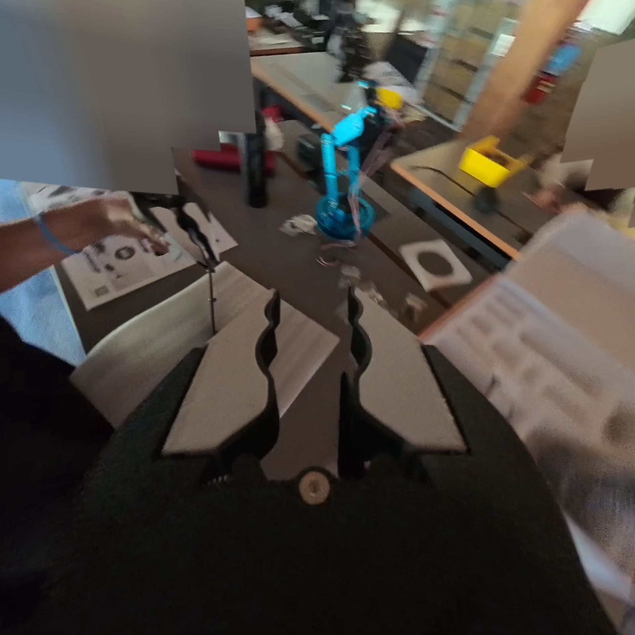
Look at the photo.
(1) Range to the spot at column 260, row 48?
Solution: 226.8 centimeters.
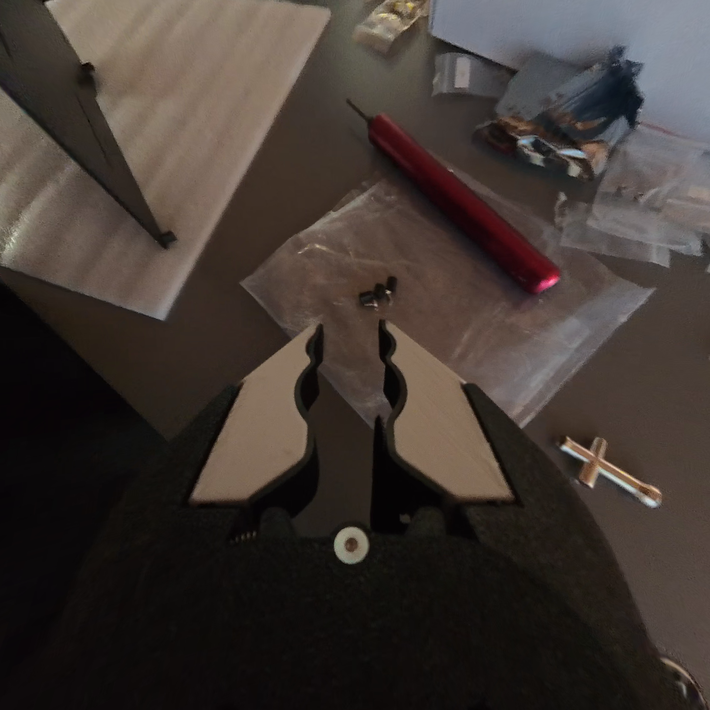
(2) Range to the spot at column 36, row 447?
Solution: 17.1 centimeters.
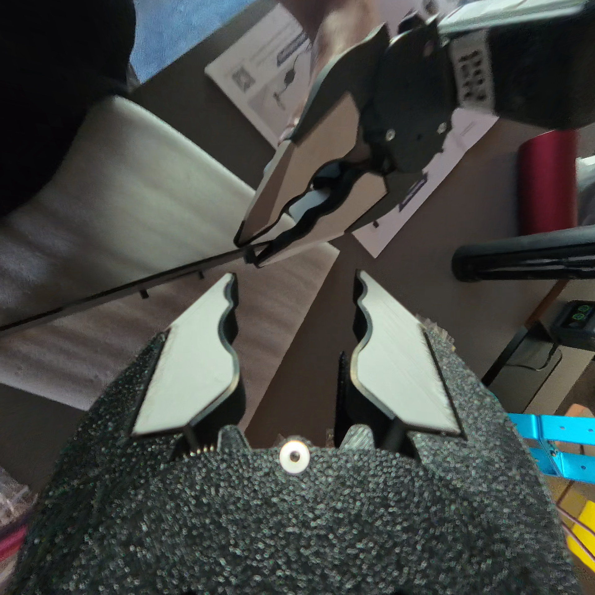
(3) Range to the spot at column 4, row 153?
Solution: 19.8 centimeters.
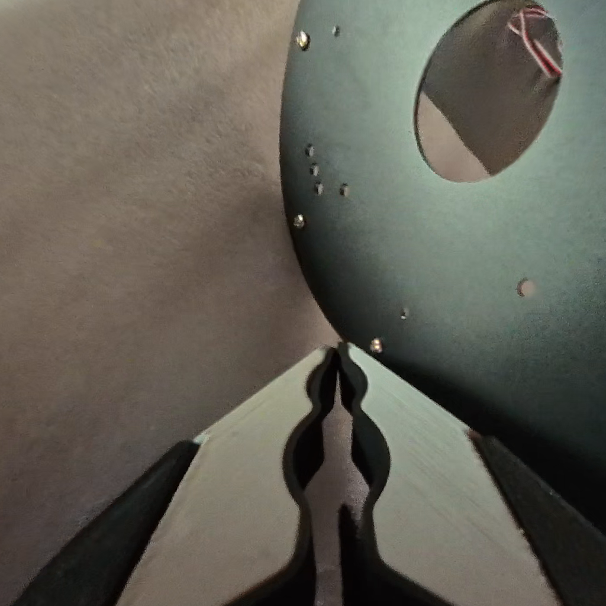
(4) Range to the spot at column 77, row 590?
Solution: 6.3 centimeters.
